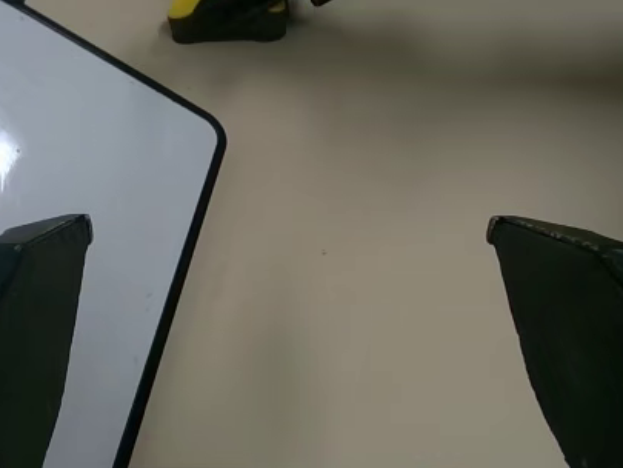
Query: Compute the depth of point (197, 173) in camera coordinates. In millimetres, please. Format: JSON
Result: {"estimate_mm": 258}
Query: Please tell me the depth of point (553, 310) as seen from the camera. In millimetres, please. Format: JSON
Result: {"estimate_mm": 90}
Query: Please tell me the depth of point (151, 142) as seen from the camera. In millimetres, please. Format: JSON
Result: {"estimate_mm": 250}
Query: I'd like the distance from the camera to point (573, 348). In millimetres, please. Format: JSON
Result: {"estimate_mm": 84}
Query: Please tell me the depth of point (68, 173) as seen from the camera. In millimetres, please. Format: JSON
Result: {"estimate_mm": 220}
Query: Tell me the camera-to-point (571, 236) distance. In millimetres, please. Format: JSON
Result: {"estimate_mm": 86}
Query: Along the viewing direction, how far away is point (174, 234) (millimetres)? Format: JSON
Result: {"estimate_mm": 237}
